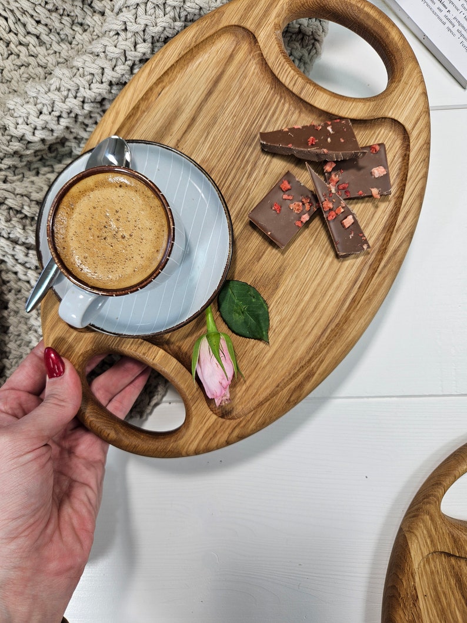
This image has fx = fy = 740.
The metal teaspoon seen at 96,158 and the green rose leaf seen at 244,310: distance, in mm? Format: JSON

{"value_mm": 151}

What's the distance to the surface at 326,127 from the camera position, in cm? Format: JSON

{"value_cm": 53.7}

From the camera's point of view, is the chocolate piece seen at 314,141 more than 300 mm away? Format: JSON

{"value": true}

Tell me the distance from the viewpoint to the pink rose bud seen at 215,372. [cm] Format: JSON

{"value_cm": 53.3}

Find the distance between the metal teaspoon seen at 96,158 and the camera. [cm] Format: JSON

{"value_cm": 52.2}

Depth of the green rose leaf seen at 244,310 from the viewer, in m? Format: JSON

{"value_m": 0.543}

